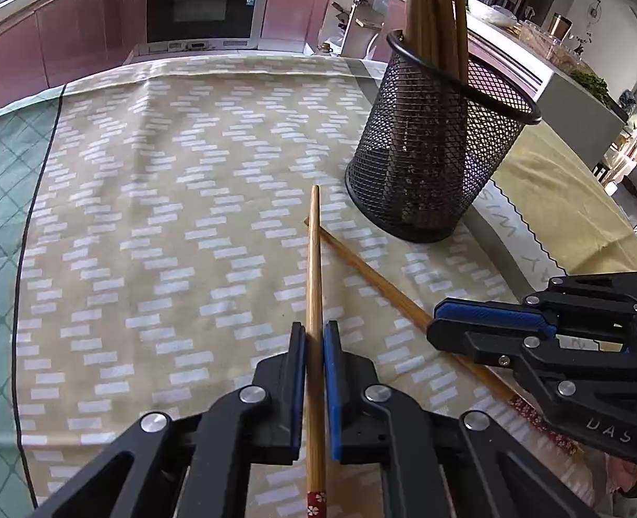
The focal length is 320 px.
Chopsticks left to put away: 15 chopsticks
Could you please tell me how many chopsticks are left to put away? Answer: There are 15 chopsticks left to put away.
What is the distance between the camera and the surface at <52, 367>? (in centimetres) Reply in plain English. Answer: About 10 centimeters from the camera.
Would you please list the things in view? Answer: I can see two black grippers, wooden chopsticks, a black mesh holder with sticks in it, a patterned tablecloth, and pink cabinets with a built-in appliance in the background.
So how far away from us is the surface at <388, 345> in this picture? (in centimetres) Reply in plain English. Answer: Estimated at 14 centimeters.
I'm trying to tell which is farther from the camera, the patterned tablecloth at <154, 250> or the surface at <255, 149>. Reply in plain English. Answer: The more distant is the surface at <255, 149>.
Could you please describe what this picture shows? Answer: A black gripper holds a wooden chopstick above a table with a patterned cloth, while another gripper is beside a second chopstick and a black mesh holder containing more sticks stands nearby.
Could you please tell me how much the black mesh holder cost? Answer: I'm sorry, but I can't tell its price from the photo.
